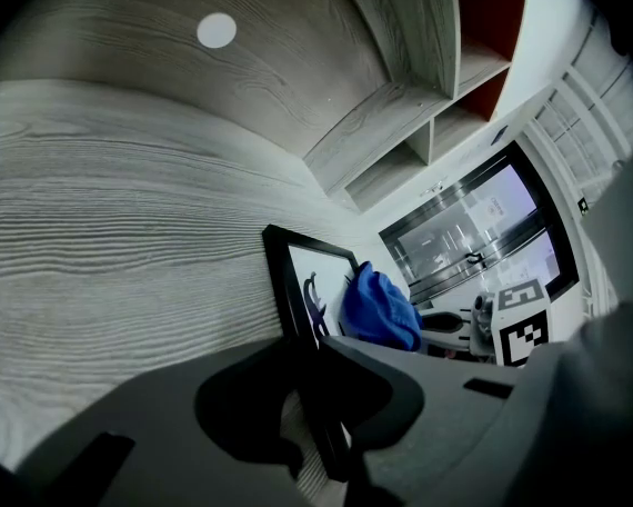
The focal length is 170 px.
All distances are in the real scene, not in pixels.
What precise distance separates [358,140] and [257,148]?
21.0 centimetres

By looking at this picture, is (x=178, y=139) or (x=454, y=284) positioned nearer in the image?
(x=178, y=139)

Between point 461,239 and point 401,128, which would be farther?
point 461,239

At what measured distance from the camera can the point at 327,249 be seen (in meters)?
0.20

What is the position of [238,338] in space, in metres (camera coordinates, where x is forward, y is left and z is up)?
(0.083, 0.044, -0.048)

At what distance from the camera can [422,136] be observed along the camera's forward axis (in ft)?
1.08

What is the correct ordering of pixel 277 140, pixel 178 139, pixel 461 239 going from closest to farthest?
1. pixel 178 139
2. pixel 277 140
3. pixel 461 239

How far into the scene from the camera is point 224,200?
131 mm

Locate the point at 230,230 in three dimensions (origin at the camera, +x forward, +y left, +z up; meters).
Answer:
(0.120, 0.066, 0.018)

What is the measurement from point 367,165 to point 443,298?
91.32 inches

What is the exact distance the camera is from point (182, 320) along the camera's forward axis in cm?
6.6

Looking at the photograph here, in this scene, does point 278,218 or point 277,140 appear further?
point 277,140

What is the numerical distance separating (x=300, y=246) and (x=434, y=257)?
7.563 feet

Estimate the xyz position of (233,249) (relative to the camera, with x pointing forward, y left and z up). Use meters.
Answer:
(0.114, 0.060, 0.003)

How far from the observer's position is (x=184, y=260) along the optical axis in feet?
0.27

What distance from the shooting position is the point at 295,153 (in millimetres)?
365

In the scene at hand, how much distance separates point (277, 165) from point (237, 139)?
2.97 inches

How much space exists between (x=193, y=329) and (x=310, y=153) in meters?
0.42

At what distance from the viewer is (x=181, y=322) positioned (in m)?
0.07

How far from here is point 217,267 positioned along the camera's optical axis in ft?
0.32

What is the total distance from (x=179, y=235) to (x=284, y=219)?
115mm

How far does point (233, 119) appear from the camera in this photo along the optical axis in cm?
22.3

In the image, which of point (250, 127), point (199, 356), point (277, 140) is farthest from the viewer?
point (277, 140)
